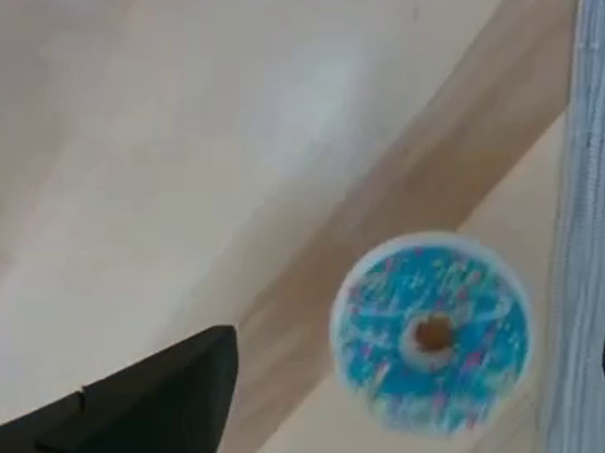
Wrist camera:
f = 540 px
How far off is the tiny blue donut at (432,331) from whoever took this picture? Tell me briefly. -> About 5.1 inches from the camera.
